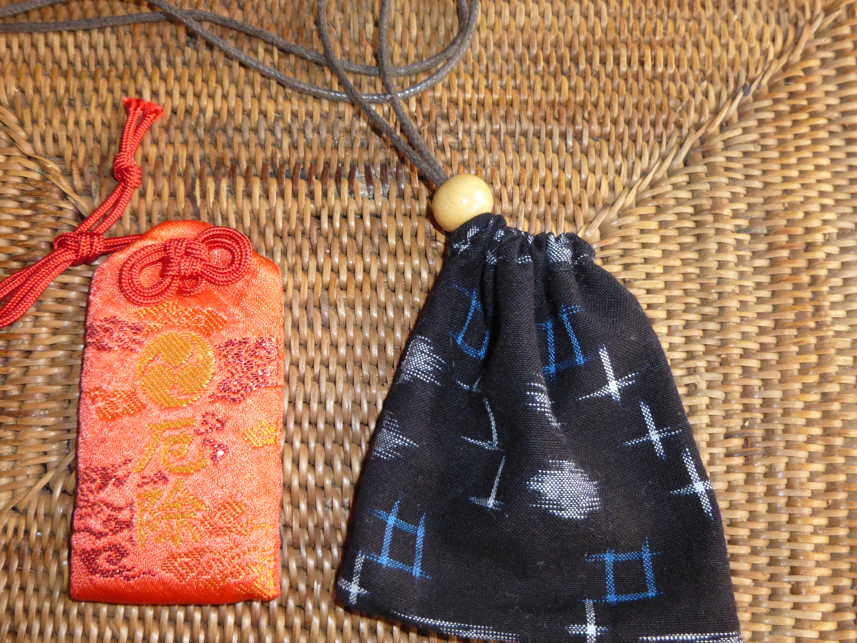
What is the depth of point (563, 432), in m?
0.16
